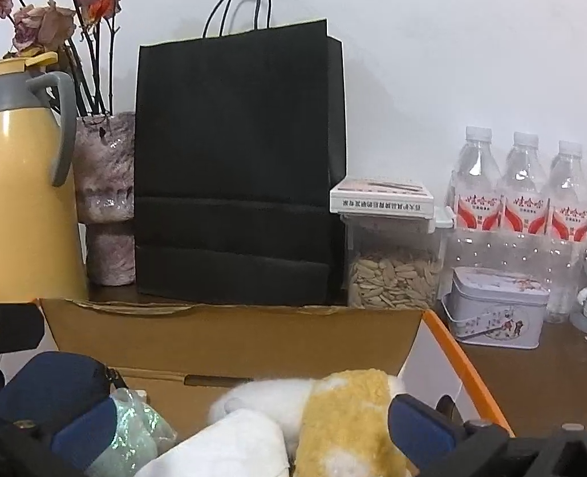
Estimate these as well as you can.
(1) For pixel (205, 203) and pixel (324, 339), whose distance to the camera is larger?
Solution: pixel (205, 203)
(2) Pixel (303, 246) and pixel (356, 32): distance?
Solution: around 11.4 inches
(3) Estimate the camera's range to pixel (176, 92).
Solution: around 18.8 inches
(4) Need depth of pixel (84, 271) from the camera.
Solution: around 18.6 inches
(5) Between pixel (324, 339) and pixel (84, 271), how far is it?
Solution: around 12.7 inches
(6) how far away is pixel (356, 32) from the camera in this shot
Solution: around 19.9 inches
(7) Let me know the depth of pixel (575, 106).
Solution: around 17.6 inches
